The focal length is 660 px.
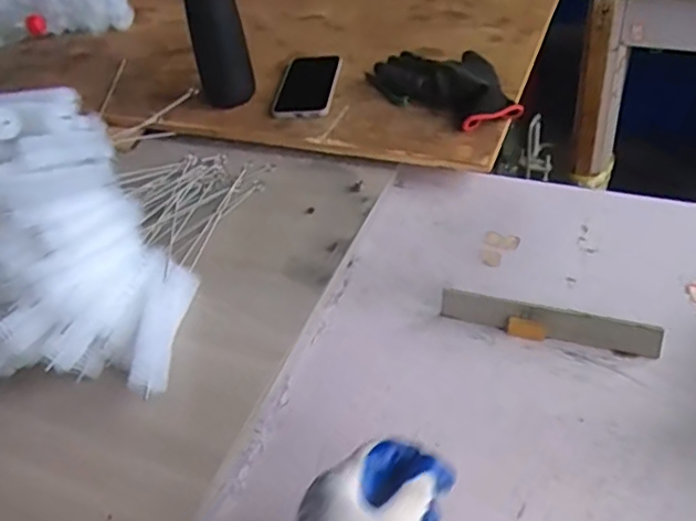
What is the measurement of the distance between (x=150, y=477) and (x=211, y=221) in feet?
1.07

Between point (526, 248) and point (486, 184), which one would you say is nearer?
point (526, 248)

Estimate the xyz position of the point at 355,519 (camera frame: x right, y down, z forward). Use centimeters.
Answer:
(0.4, 14.8, 37.5)

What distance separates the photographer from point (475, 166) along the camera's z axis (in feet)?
2.54

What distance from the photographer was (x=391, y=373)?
23.99 inches

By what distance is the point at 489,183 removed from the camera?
2.641 ft

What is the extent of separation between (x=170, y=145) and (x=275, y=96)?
163 mm

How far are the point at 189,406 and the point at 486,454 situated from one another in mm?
257

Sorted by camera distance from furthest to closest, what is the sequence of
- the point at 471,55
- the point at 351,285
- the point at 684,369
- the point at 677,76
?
the point at 677,76 > the point at 471,55 > the point at 351,285 > the point at 684,369

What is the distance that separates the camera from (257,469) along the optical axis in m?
0.56

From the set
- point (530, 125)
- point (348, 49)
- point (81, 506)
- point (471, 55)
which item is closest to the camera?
point (81, 506)

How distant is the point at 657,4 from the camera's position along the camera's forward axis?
1.25m

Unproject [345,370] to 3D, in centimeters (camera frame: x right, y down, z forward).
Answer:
(-0.3, 10.4, 62.0)

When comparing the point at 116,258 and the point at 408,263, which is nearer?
the point at 116,258

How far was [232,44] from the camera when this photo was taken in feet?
2.93

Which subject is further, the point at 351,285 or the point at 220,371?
the point at 351,285

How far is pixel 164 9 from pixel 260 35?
1.034ft

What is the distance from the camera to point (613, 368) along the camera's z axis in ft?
1.94

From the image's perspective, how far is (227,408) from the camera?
0.57 meters

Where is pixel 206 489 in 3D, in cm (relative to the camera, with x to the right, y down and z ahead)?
(-11.7, 18.8, 53.9)

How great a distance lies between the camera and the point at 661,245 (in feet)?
2.31

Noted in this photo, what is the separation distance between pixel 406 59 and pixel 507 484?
2.000 feet

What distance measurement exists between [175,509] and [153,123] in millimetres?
576
